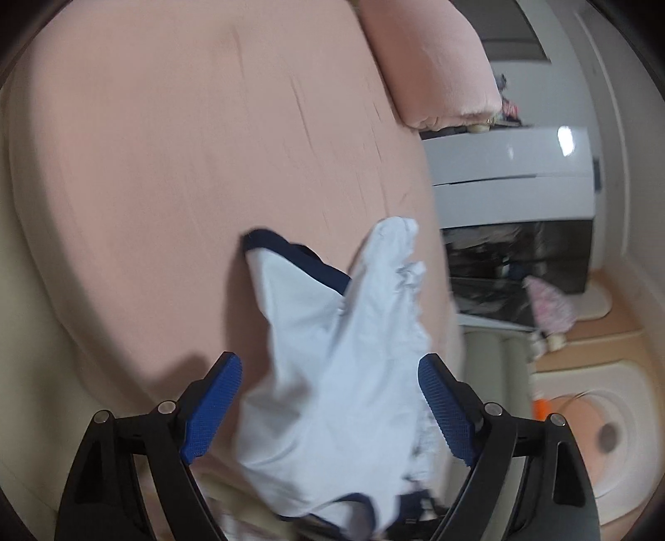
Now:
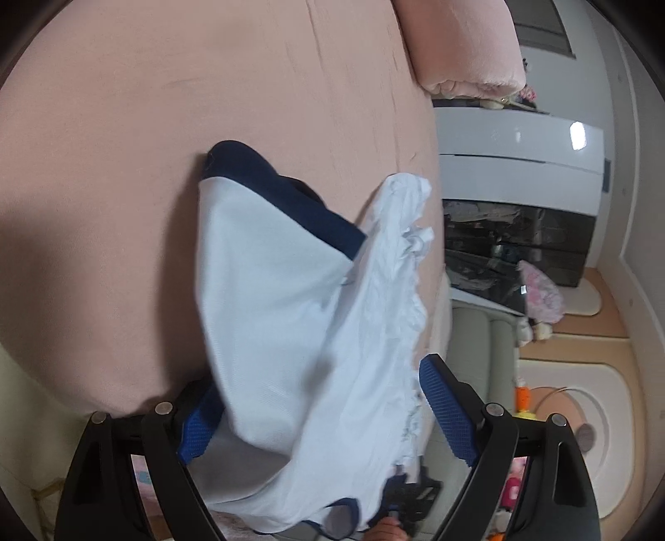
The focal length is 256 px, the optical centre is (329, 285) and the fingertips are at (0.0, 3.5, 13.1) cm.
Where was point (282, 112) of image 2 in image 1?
[283, 194]
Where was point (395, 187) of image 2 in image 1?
[383, 232]
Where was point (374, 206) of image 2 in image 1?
[363, 251]
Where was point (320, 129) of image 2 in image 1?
[313, 200]
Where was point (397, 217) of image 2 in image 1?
[387, 257]
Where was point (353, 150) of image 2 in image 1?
[342, 209]
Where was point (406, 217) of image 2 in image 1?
[396, 256]
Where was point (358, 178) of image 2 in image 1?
[347, 232]
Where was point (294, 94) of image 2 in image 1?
[290, 177]
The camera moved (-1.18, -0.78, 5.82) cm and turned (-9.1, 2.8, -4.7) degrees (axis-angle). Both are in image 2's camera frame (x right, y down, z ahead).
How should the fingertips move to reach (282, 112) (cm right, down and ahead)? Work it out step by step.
Same point in image 1: (283, 194)
Lens distortion: too large to triangulate
Estimated depth ≈ 11.6 cm
Right of the camera ≈ -2.6 cm
Down from the camera ≈ -9.5 cm
From the fingertips = (right, down, depth) − fingertips = (-2.6, -9.5, 11.6) − (0.0, 3.5, 13.1) = (-2.6, -13.0, -1.5) cm
Between the fingers? no
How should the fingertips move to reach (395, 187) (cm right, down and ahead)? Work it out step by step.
Same point in image 1: (383, 232)
Lens distortion: too large to triangulate
Estimated depth ≈ 28.1 cm
Right of the camera ≈ 7.8 cm
Down from the camera ≈ -11.5 cm
From the fingertips = (right, down, depth) − fingertips = (7.8, -11.5, 28.1) − (0.0, 3.5, 13.1) = (7.8, -15.0, 15.0) cm
Between the fingers? no
